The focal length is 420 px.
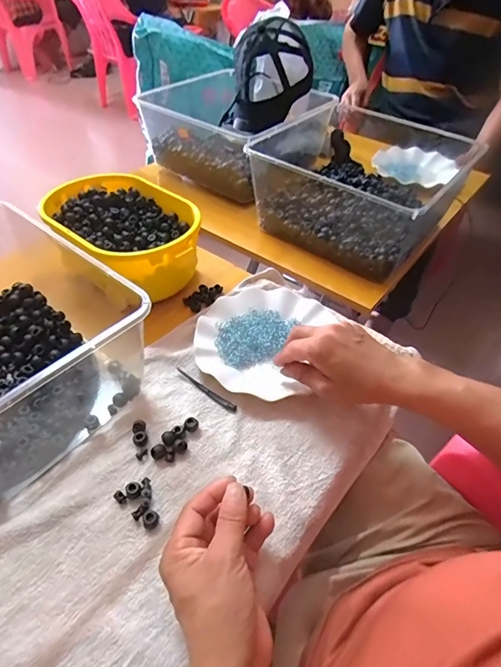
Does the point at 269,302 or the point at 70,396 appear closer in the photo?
the point at 70,396

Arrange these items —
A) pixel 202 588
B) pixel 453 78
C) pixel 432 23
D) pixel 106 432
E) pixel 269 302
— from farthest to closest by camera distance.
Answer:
pixel 453 78
pixel 432 23
pixel 269 302
pixel 106 432
pixel 202 588

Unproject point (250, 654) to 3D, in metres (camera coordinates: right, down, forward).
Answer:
(0.000, 0.209, 0.270)

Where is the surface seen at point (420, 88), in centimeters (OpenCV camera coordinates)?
(54.0, -77.8, 131.9)

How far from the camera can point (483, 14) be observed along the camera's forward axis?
49.60 inches

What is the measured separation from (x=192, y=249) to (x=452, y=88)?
123.0cm

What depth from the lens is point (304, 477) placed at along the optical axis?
0.422m

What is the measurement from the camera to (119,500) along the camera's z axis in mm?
397

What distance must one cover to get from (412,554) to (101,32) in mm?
2797

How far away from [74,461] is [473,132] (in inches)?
63.20

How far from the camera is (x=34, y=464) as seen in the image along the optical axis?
1.345ft

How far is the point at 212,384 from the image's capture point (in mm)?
479

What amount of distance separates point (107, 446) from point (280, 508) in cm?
18.8

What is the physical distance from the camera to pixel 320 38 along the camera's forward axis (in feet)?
4.974

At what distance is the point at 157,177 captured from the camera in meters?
0.884

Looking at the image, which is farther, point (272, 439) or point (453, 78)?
point (453, 78)

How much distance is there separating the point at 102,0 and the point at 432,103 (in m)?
1.758

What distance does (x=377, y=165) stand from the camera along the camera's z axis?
1.055 metres

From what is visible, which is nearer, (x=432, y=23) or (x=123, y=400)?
(x=123, y=400)

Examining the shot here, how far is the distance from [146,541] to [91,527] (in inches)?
2.07

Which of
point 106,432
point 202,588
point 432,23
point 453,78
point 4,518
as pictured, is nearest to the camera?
point 202,588

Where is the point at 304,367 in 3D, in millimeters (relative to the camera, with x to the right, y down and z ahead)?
(58, 36, 445)

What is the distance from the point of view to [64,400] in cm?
46.5
